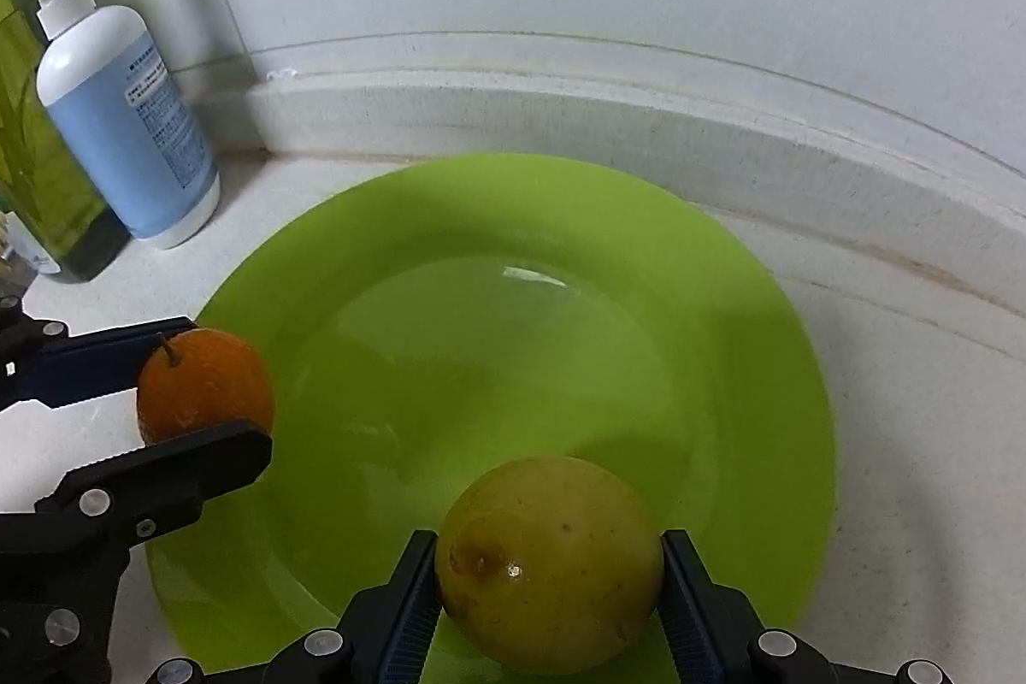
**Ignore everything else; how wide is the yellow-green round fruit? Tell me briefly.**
Something like 2 inches.

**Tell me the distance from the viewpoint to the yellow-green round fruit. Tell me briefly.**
Roughly 4 inches from the viewpoint.

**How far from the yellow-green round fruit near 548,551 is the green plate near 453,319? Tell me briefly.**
Roughly 4 inches in a straight line.

